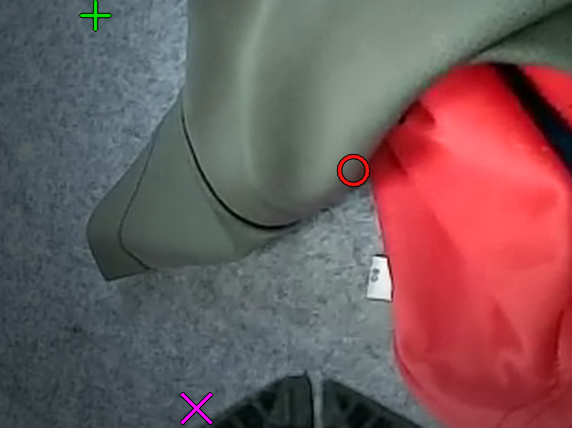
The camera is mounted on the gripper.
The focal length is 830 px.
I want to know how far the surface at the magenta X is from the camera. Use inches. Around 11.8 inches.
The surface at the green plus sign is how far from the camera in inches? Roughly 13.5 inches from the viewpoint.
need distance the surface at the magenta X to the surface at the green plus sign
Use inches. Around 6.3 inches, point to point.
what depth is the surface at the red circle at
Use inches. I'd say 8.2 inches.
